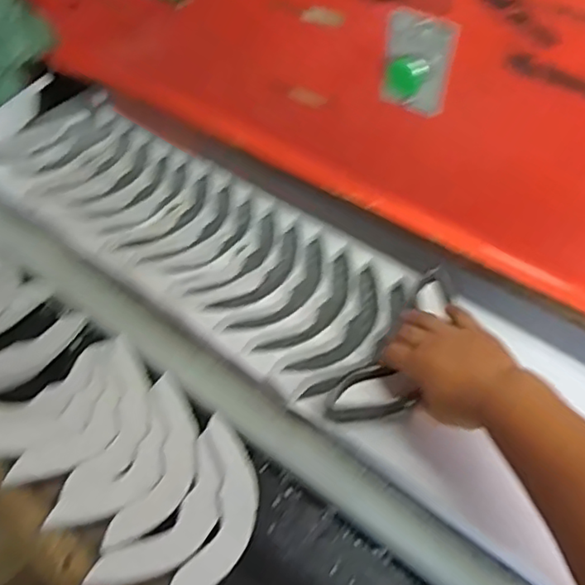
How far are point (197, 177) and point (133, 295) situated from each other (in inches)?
8.45

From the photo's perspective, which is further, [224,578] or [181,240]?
[181,240]

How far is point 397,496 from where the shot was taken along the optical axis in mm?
580

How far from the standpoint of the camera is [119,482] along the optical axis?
1.881ft

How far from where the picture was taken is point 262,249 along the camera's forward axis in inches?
29.74

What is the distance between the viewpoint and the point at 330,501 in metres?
0.598

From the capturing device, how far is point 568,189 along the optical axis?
60.7 centimetres

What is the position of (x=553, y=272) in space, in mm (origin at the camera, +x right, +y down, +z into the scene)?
(277, -21, 652)

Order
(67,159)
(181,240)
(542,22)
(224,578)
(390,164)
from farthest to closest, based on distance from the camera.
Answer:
(67,159) > (181,240) > (390,164) > (224,578) > (542,22)

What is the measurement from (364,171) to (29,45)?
0.571m

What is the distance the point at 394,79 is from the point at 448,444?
13.62 inches

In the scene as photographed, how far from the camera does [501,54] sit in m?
0.519

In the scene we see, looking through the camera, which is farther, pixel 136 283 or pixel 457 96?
pixel 136 283

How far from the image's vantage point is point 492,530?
1.779ft

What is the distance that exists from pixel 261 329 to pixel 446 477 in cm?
24.6

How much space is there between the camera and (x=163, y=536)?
537 millimetres

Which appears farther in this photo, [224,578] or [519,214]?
[519,214]

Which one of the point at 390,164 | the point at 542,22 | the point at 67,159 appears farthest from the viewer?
the point at 67,159

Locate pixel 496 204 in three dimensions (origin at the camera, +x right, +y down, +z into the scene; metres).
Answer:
(0.215, -0.093, 0.647)

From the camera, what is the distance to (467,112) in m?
0.604

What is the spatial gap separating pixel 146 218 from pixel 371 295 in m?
0.311

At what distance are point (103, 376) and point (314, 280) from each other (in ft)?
0.862

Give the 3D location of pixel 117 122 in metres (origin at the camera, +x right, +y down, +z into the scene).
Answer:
(-0.265, -0.258, 0.908)
